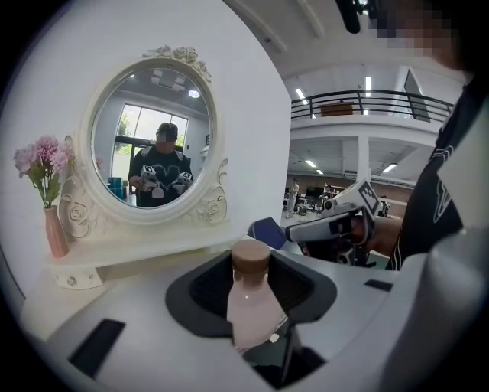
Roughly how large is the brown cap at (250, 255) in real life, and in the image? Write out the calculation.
Physical size ≈ 3.1 cm
Endpoints: (231, 255), (270, 255)
Apparent size = 270 − 231 = 39 px
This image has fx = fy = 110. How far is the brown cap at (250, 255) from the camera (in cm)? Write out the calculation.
Distance from the camera = focal length × physical size ÷ apparent size = 110 × 3.1 ÷ 39 = 8.7 cm
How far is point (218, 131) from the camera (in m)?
0.461
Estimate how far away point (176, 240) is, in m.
0.363
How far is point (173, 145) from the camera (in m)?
0.387
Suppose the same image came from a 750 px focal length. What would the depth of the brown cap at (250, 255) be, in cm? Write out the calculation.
Distance from the camera = focal length × physical size ÷ apparent size = 750 × 3.1 ÷ 39 = 59.6 cm
